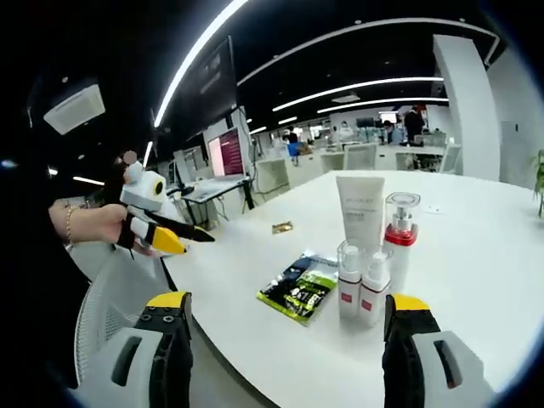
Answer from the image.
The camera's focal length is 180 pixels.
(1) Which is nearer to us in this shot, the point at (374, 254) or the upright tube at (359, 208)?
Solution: the point at (374, 254)
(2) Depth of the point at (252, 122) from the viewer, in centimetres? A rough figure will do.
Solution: 508 cm
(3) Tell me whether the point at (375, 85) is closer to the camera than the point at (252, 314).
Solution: no
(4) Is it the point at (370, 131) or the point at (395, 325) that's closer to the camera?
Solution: the point at (395, 325)
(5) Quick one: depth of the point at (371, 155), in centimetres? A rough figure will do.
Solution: 180 cm
